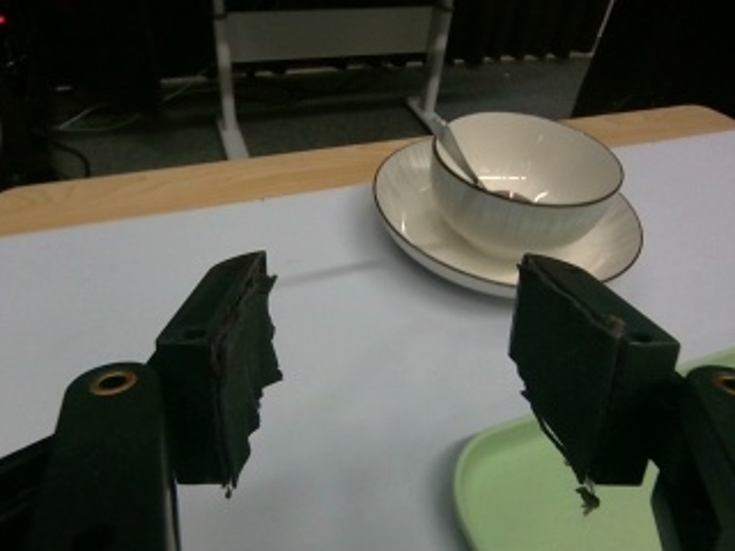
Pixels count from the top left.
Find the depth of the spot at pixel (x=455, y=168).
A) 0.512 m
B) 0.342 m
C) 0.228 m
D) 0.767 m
B
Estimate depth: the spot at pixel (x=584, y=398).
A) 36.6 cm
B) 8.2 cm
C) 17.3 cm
B
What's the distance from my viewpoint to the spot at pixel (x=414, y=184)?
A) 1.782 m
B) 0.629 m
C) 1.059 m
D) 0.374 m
D
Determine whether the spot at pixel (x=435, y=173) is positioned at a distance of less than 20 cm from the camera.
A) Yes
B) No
B
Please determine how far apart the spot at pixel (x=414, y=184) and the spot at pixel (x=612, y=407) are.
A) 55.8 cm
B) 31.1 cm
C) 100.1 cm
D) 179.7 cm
B
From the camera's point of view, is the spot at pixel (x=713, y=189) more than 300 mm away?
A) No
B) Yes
B
